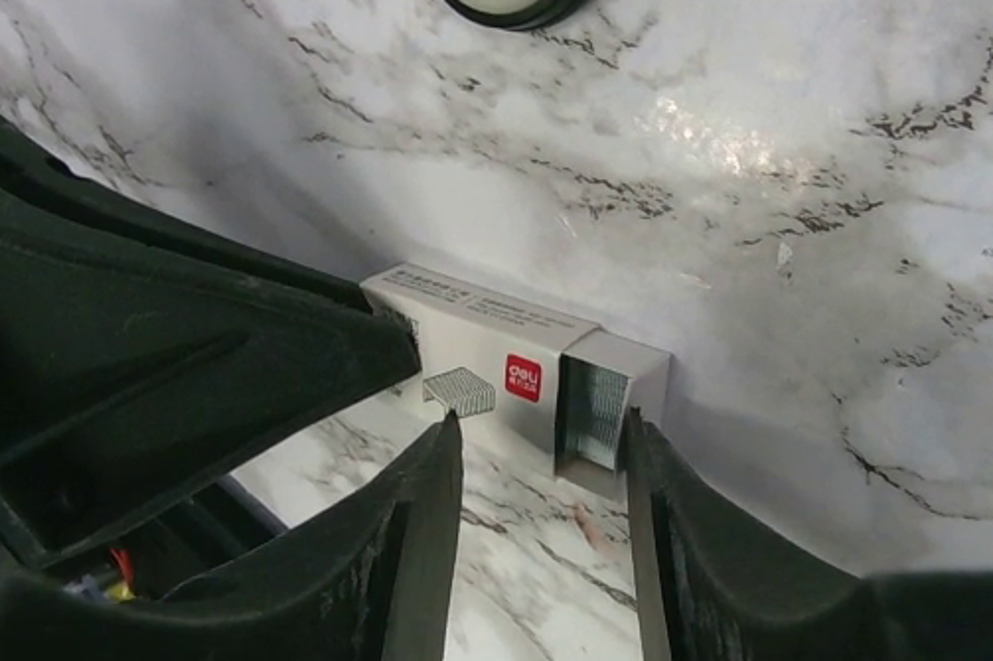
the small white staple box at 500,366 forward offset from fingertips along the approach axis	1.5 centimetres.
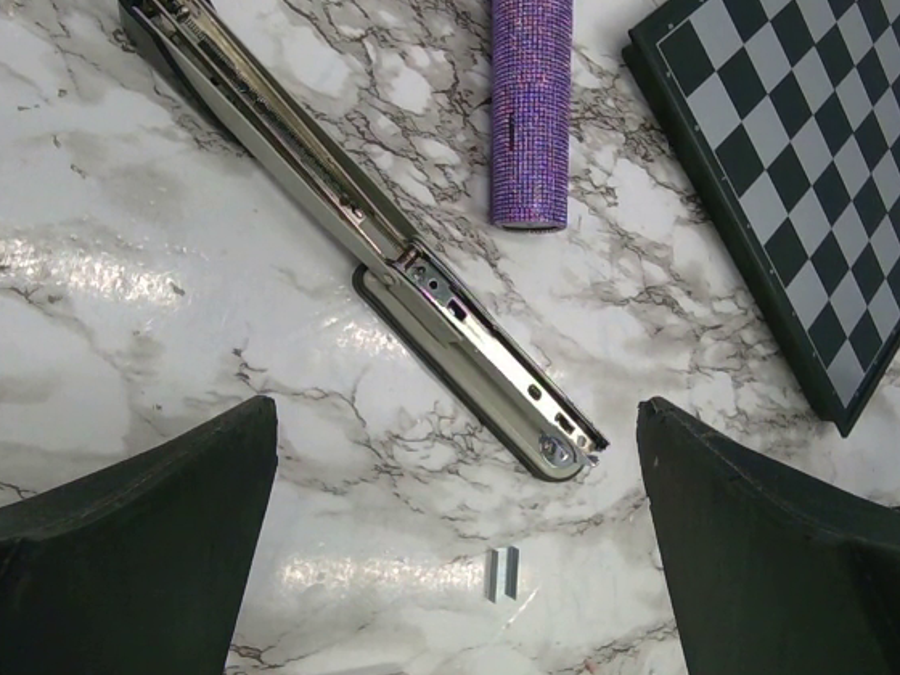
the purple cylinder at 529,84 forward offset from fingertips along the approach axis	19.7 centimetres.
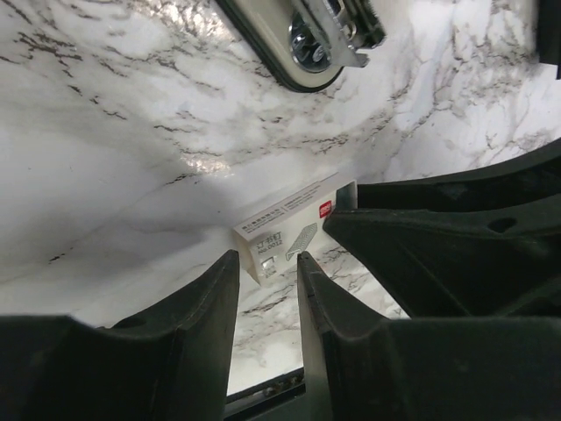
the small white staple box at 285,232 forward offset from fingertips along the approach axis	1.8 centimetres.
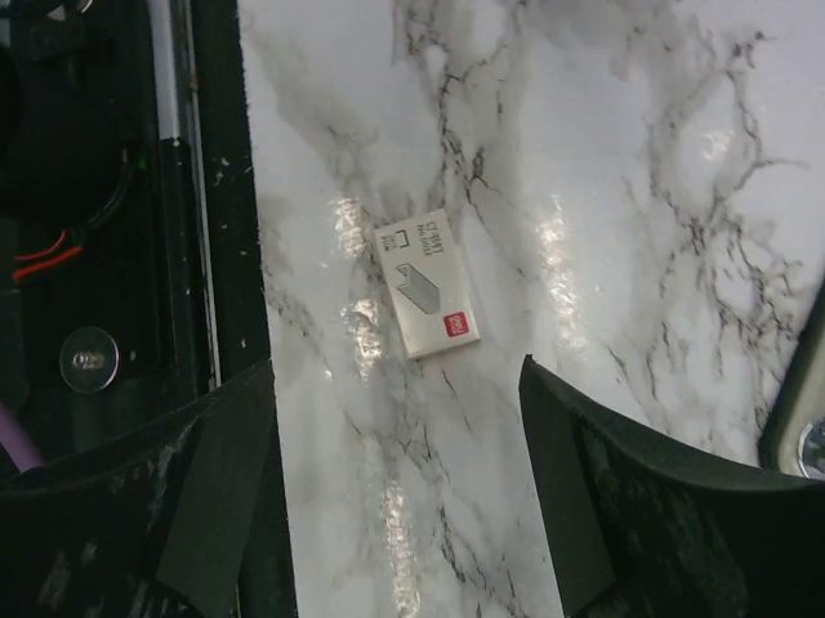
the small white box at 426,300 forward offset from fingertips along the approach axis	5.0 centimetres.
